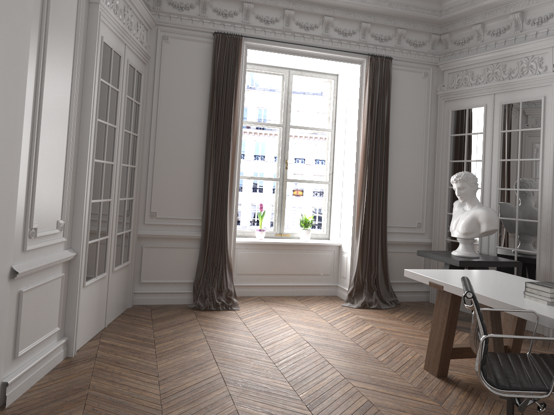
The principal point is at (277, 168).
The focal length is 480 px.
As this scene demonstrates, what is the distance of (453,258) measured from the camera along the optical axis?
491 centimetres

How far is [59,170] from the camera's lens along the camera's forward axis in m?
3.38

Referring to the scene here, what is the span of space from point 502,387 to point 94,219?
3157mm

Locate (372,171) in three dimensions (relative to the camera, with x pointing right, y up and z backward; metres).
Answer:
(1.19, -0.03, -5.95)

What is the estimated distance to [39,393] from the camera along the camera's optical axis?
2.99 meters

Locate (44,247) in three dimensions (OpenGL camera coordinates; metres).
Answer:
(-1.56, -0.53, -3.21)

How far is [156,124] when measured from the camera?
538 cm

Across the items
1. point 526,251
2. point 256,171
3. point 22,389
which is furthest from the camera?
point 256,171

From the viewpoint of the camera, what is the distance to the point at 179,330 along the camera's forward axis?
4421 millimetres

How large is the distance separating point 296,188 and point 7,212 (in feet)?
23.3

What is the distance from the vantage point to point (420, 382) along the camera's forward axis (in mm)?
3514

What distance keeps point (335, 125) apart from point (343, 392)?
13.4 feet

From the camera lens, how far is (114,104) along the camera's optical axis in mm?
4292

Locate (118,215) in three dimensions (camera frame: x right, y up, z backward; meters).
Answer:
(-1.50, -0.44, -4.53)

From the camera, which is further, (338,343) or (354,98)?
(354,98)

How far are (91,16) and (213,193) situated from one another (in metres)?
2.38

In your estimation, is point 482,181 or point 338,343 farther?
point 482,181

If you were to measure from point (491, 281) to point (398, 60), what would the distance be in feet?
11.4

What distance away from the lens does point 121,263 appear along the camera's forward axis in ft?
15.6

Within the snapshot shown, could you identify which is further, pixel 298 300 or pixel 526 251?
pixel 298 300

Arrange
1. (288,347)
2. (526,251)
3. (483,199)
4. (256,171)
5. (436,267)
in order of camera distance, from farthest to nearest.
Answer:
(256,171)
(436,267)
(483,199)
(526,251)
(288,347)

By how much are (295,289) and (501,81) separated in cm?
354

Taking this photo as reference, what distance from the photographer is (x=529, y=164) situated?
523 cm
